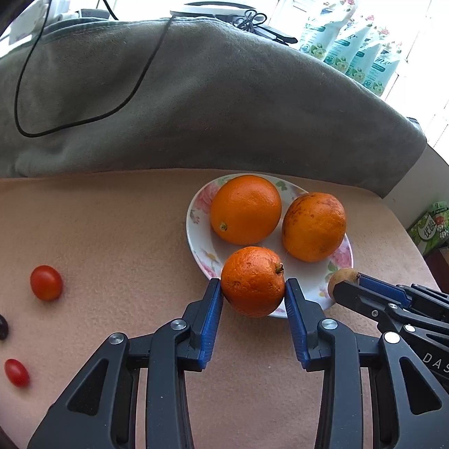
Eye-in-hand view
- range to the plate at (198, 238): 176 millimetres
- width across the small orange at (253, 280): 34 millimetres
